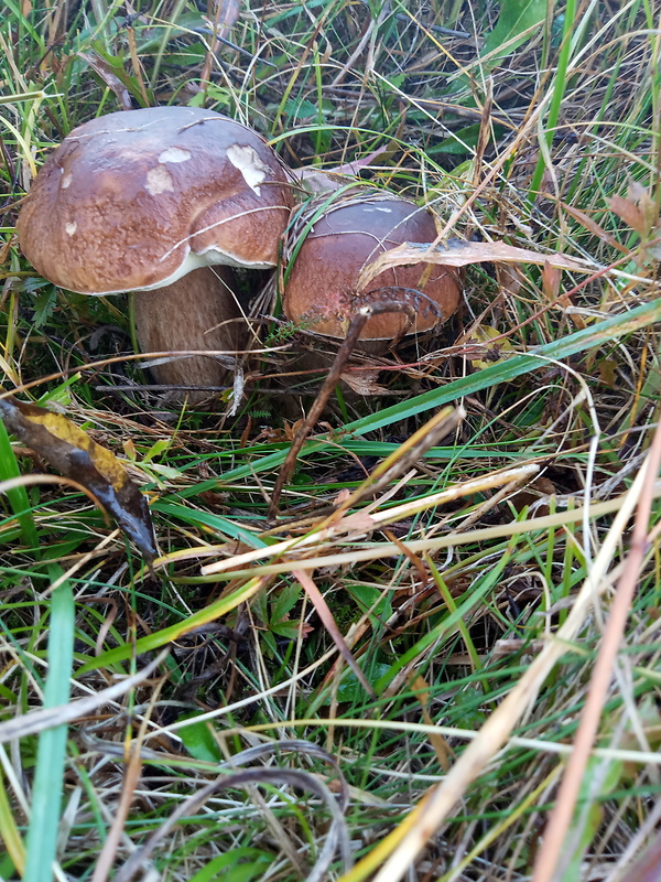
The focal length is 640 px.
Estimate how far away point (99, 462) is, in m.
0.20
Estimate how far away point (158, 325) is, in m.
0.30
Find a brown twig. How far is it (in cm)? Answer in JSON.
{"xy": [326, 391], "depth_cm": 19.3}
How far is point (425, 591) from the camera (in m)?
0.21
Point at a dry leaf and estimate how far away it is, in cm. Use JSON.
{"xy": [465, 257], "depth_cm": 24.1}
